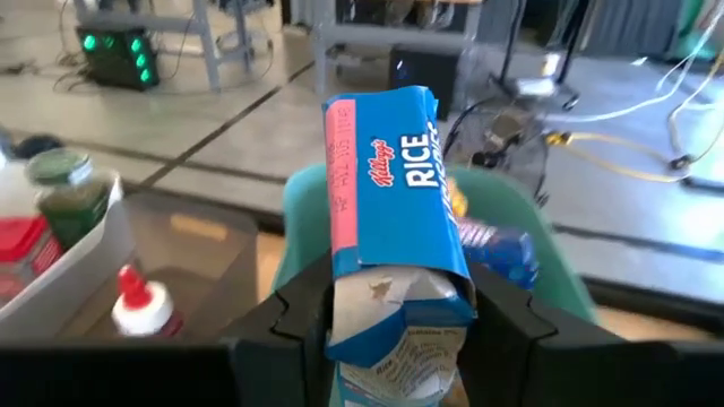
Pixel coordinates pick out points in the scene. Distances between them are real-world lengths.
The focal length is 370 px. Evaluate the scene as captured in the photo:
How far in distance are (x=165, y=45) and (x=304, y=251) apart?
12.997 feet

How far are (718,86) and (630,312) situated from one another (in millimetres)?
4554

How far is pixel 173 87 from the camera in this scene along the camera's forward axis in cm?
320.0

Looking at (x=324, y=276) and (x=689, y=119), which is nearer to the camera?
(x=324, y=276)

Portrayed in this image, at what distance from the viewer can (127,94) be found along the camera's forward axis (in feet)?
9.993

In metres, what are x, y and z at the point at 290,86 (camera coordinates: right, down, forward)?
(-0.625, -1.025, 3.278)

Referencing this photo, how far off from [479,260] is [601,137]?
2951mm

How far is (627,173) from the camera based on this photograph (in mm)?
2206

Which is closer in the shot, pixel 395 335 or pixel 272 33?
pixel 395 335

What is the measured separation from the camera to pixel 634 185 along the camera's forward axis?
2094 mm

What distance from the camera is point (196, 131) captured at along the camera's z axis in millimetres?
2526

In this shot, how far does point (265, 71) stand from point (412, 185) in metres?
3.846

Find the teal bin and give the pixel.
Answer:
(515,221)

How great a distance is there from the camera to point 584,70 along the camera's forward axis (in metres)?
3.789

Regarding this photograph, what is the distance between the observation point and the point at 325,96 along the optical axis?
10.144ft

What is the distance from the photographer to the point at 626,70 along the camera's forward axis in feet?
12.516

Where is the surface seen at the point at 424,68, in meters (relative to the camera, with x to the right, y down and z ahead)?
(0.462, -0.947, 2.614)

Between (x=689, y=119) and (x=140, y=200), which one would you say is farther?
(x=689, y=119)
